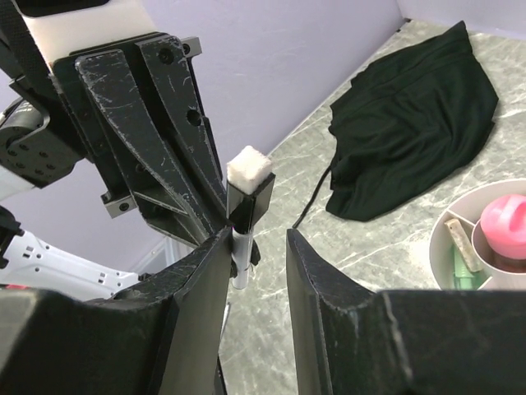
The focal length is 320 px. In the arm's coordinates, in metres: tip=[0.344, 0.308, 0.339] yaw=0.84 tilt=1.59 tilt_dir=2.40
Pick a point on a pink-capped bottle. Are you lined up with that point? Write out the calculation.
Pink-capped bottle: pixel (503, 220)
Going straight down, the gripper lands at: (448, 374)
Offset right in the image ≈ 0.103 m
Offset up in the image ≈ 0.062 m
Image right, in the arm's axes = (cos(yaw), sin(yaw)) = (cos(0.84), sin(0.84)) = (0.667, 0.745)
Image up, in the arm's axes = (-sin(yaw), cos(yaw)) = (-0.745, 0.667)
Move = offset right · image right + offset up · image up = 0.103 · (0.667, 0.745) + 0.062 · (-0.745, 0.667) = (0.023, 0.118) m
New position = tip + move = (0.344, 0.308) + (0.023, 0.118) = (0.367, 0.426) m
Distance to move = √(0.023² + 0.118²) = 0.120 m
Lined up (within 0.02 m)? 0.120 ≥ 0.02, so no
